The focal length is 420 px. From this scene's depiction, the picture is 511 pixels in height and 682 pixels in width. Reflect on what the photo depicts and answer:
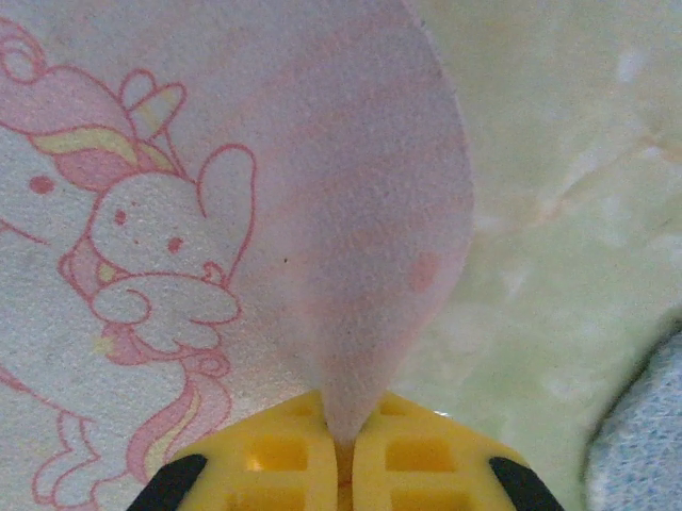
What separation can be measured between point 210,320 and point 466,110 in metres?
0.071

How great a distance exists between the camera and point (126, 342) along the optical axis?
0.092 metres

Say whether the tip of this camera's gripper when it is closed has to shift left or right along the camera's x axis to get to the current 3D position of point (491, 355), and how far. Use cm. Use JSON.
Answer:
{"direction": "right", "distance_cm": 3.7}

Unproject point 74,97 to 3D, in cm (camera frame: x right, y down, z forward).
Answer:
(-4.9, -2.9, 7.6)

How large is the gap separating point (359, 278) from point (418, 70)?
42mm

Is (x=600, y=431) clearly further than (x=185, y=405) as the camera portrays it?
Yes

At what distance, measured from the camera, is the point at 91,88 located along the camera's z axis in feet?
0.250

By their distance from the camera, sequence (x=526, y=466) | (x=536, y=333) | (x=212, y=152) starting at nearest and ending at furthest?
1. (x=526, y=466)
2. (x=212, y=152)
3. (x=536, y=333)

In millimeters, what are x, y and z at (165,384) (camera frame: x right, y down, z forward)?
(-41, 30, 96)

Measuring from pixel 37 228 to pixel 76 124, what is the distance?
0.022 meters

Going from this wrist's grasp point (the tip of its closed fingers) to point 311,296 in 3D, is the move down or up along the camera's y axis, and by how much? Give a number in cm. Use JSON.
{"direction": "up", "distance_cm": 2.1}

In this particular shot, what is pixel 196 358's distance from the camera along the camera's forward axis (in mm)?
95

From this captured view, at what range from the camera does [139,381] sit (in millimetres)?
95

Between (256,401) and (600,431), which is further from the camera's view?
(600,431)

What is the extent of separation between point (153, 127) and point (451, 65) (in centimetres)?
6.0

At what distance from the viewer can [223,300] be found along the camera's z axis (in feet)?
0.301

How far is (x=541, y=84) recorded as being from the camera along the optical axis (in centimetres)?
8.7

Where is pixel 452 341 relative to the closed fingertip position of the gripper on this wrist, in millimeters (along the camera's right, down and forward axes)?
(26, -9, 8)

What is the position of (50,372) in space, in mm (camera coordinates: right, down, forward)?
(-64, 26, 91)

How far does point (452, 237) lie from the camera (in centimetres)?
9.2

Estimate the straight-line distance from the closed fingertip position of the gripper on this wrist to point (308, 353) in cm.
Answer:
1.1

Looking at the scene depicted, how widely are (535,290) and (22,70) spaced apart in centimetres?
11.6

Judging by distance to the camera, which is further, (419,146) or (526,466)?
(419,146)

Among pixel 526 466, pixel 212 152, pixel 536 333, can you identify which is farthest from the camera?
pixel 536 333

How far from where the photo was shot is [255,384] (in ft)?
0.325

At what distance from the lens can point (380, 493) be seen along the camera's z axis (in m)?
0.053
